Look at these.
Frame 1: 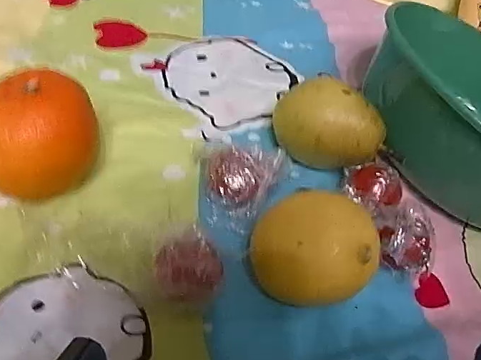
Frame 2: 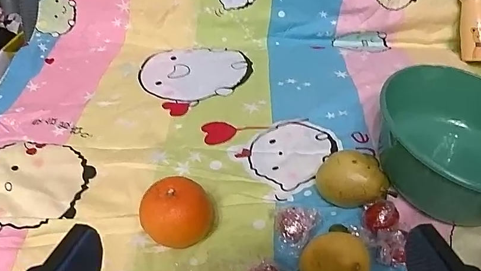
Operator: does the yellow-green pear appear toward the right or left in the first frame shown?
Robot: right
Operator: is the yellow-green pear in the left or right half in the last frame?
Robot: right
